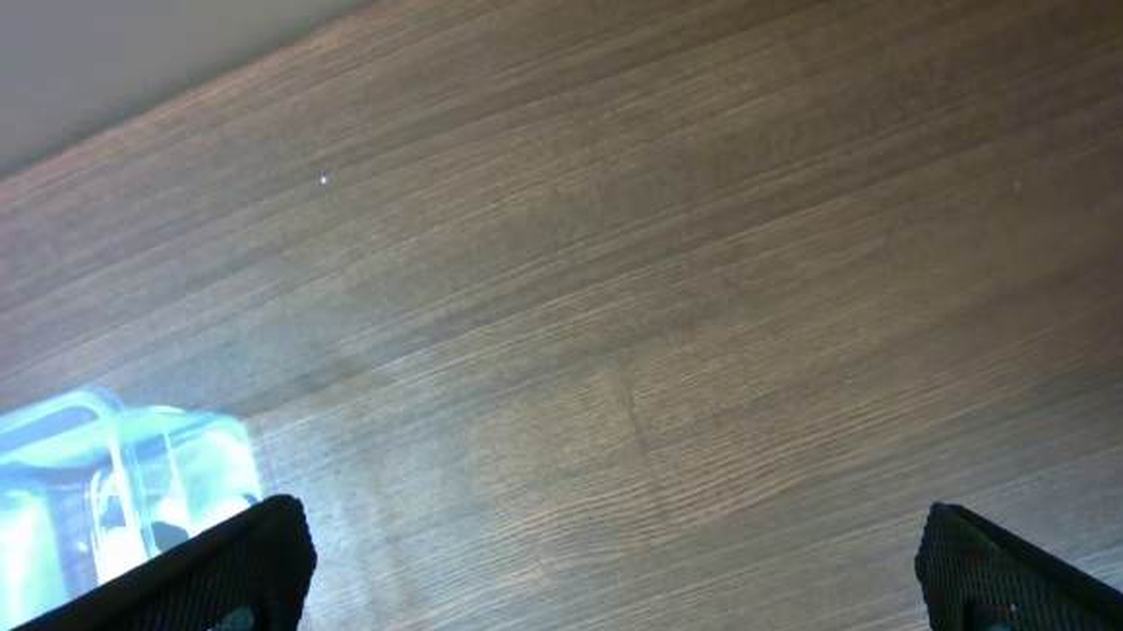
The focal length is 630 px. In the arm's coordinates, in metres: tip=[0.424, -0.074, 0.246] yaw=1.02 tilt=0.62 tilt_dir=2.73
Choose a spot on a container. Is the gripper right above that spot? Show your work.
Container: pixel (157, 494)
Going straight down, the gripper lands at: (660, 450)
Gap right in the picture ≈ -0.306 m
Gap up in the picture ≈ -0.032 m
Picture right, in the arm's axes = (cos(yaw), sin(yaw)) = (cos(1.02), sin(1.02)) = (0.523, 0.852)
Picture up, in the arm's axes = (-sin(yaw), cos(yaw)) = (-0.852, 0.523)
Move = gap right × picture right + gap up × picture up = -0.306 × (0.523, 0.852) + (-0.032) × (-0.852, 0.523) = (-0.133, -0.277) m
Goal = tip + move = (0.424, -0.074) + (-0.133, -0.277) = (0.291, -0.351) m
Distance to move = √((-0.133)² + (-0.277)²) = 0.307 m
Lined up (within 0.02 m)? 0.307 ≥ 0.02, so no
